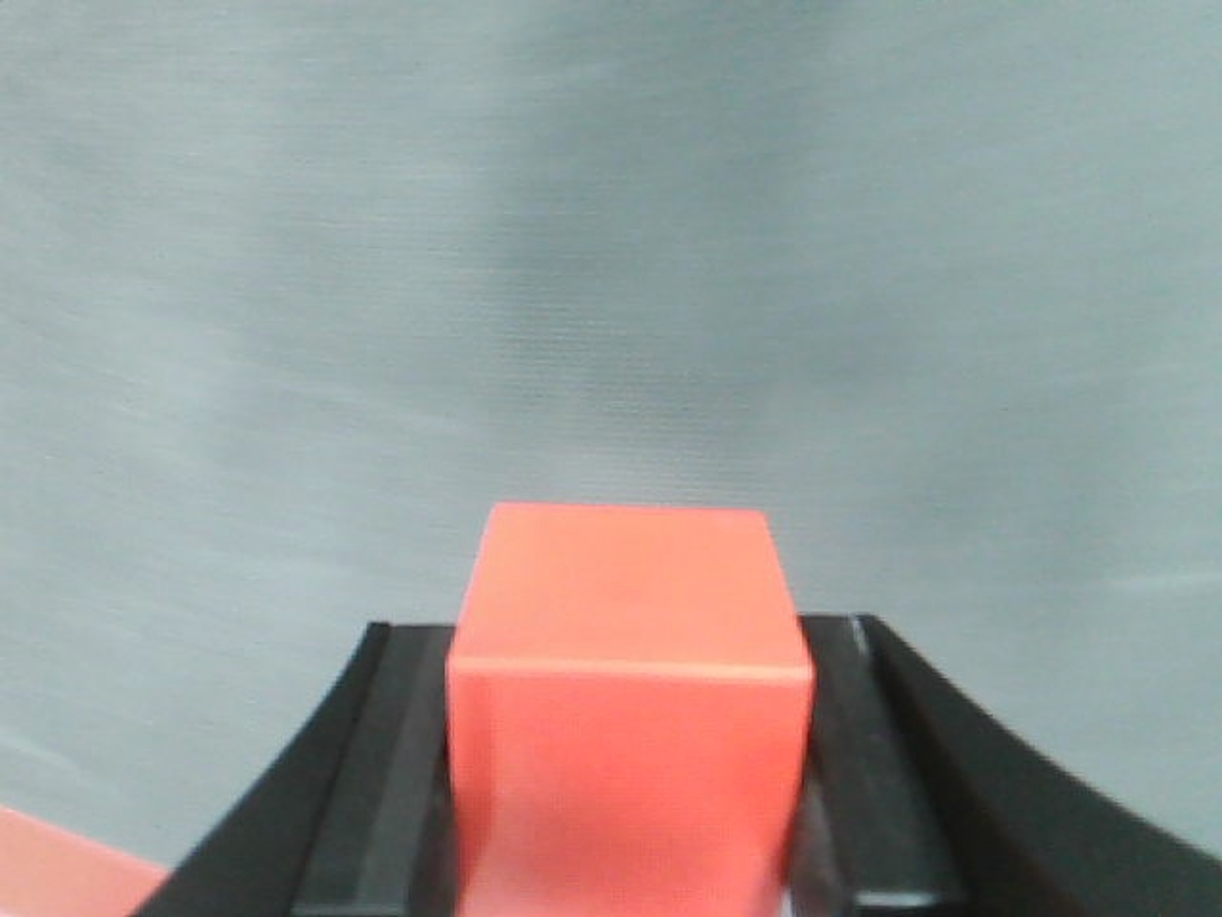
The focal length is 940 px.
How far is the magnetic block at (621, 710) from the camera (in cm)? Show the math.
Physical span: about 3.4 cm
Endpoints: (449, 710), (808, 710)
Apparent span = 808 - 449 = 359 px
Depth = focal length * physical span / apparent span = 940 * 3.4 / 359 = 8.9 cm
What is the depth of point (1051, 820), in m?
0.074
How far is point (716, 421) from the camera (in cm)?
18.9
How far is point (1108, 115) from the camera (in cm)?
17.9
